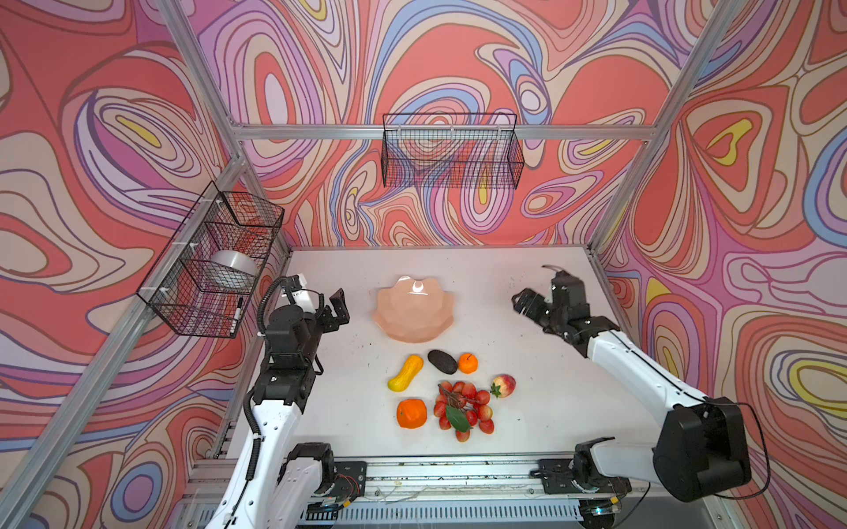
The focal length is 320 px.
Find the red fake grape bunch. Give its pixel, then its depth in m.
(460, 406), 0.822 m
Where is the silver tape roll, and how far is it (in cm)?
(237, 258), 76.2 cm
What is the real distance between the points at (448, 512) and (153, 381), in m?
0.682
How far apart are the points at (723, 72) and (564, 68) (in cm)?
34.6
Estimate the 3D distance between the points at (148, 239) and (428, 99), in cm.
74.2
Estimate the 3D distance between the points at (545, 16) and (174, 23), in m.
0.837
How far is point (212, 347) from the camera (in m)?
0.856
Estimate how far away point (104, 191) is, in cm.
56.7
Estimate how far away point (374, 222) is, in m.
1.195
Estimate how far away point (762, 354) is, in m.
0.645
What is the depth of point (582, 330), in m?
0.607
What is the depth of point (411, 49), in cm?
80.2
